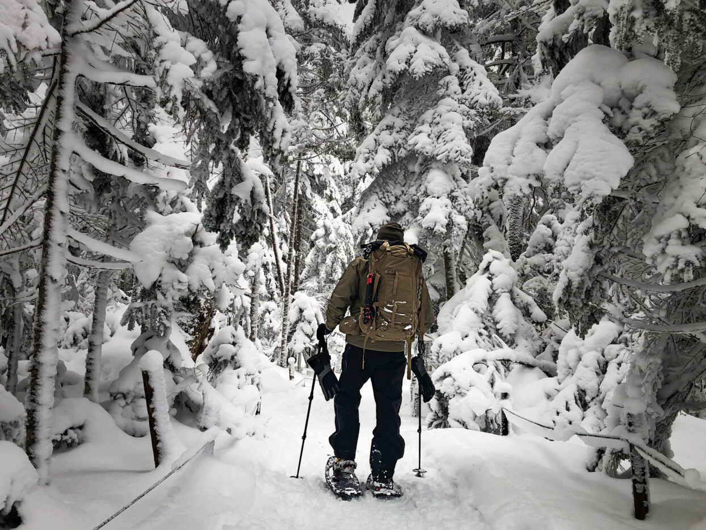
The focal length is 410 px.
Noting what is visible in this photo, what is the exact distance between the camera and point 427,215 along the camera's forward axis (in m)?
9.54

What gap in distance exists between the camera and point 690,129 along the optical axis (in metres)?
3.11

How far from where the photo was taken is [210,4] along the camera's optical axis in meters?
3.61

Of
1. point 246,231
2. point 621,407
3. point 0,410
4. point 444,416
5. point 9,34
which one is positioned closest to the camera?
point 9,34

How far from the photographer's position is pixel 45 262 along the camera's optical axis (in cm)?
292

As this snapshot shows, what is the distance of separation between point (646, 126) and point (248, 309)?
1099 cm

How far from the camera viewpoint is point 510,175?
12.2ft

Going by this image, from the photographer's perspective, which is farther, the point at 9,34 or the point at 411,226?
the point at 411,226

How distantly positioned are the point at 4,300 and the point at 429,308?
4454mm

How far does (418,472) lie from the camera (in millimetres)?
4714

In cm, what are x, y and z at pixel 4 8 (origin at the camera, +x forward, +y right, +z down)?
(228, -199, -146)

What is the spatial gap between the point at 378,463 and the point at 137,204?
4.30 meters

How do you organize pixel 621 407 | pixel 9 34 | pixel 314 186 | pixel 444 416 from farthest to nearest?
pixel 314 186 > pixel 444 416 > pixel 621 407 > pixel 9 34

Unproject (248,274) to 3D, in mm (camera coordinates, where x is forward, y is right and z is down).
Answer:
(12570, -3231, 280)

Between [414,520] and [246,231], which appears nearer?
[414,520]

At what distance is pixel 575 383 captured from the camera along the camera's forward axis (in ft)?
20.8

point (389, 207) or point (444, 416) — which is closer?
point (444, 416)

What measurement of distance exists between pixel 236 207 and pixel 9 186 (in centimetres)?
189

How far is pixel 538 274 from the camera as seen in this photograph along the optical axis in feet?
33.2

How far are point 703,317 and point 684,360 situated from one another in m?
0.42

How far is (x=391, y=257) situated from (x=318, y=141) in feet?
29.8

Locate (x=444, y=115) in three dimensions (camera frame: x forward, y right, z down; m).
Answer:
(9.73, 2.14, -3.50)

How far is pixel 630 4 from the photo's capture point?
116 inches
